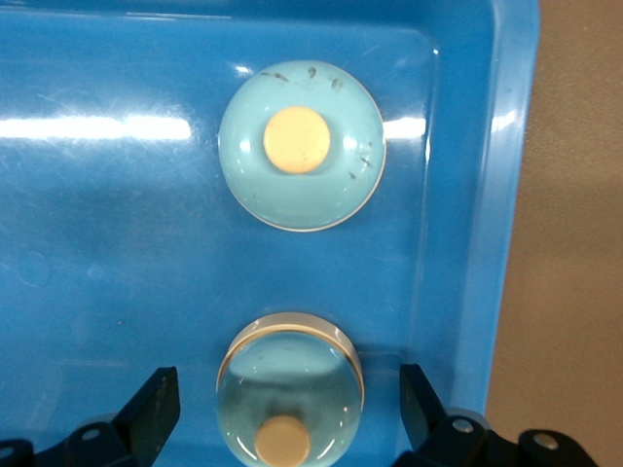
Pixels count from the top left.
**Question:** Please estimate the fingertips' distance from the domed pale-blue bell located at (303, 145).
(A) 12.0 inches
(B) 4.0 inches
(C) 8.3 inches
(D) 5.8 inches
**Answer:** (B) 4.0 inches

